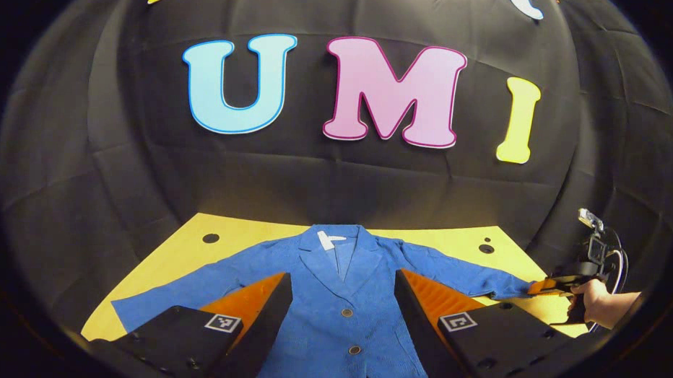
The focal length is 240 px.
depth gap the spot at (212, 102) vs the spot at (426, 12) ... 150 millimeters
direct distance the blue jacket located at (334, 314)–the spot at (356, 291) ... 87 millimeters
the spot at (368, 300) camera range ... 444 millimeters
